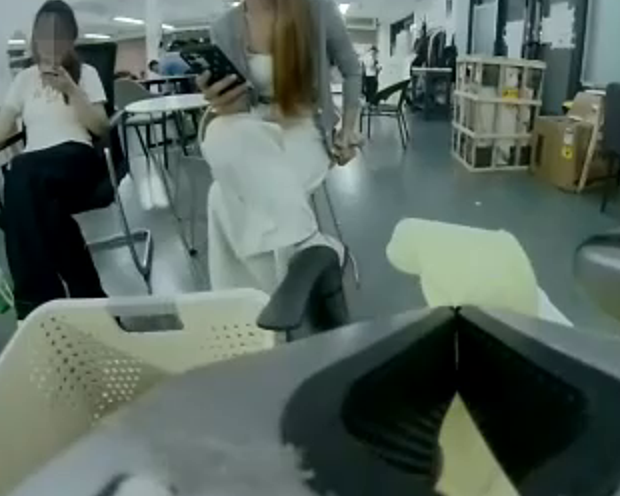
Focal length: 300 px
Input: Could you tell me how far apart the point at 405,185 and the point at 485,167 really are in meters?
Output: Roughly 0.68 meters
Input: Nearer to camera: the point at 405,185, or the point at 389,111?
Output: The point at 405,185
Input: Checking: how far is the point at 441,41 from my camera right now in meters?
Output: Roughly 3.80 meters
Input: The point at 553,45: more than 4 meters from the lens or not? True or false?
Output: False
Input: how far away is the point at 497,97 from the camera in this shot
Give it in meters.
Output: Roughly 1.66 meters
